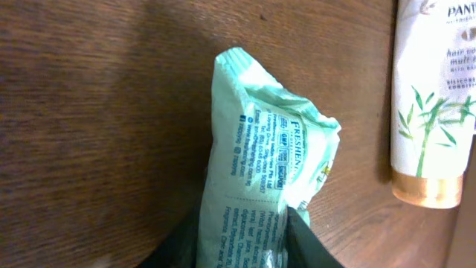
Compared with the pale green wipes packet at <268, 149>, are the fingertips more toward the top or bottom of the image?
bottom
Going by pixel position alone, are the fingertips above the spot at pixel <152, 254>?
yes
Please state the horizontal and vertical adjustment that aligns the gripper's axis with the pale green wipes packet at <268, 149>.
right by 1.0 cm, then up by 3.5 cm
